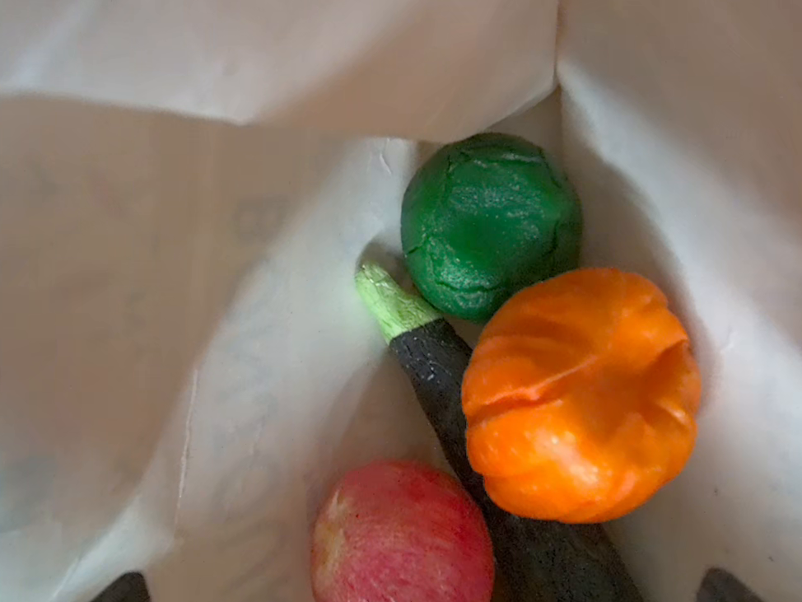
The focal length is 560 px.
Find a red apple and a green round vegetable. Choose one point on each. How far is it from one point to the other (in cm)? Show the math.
Red apple: at (399, 562), depth ~ 16.9 cm
Green round vegetable: at (492, 215), depth ~ 19.1 cm
Offset across the image ~ 10.6 cm
Depth offset = 19.1 - 16.9 = 2.2 cm
Total distance = sqrt(offset across the image**2 + depth offset**2) = sqrt(10.6**2 + 2.2**2) = 10.8 cm
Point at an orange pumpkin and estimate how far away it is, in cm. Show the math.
Position in the image: (580, 383)
Edge pixels: (463, 408), (699, 384)
Span in pixels = sqrt((699 - 463)**2 + (408 - 384)**2) = 237 px
True span ~ 6.8 cm
Distance = focal length * true span / span in pixels = 560 * 6.8 / 237 = 16.1 cm
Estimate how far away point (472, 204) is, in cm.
19.2
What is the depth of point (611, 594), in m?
0.183
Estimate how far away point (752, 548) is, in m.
0.154
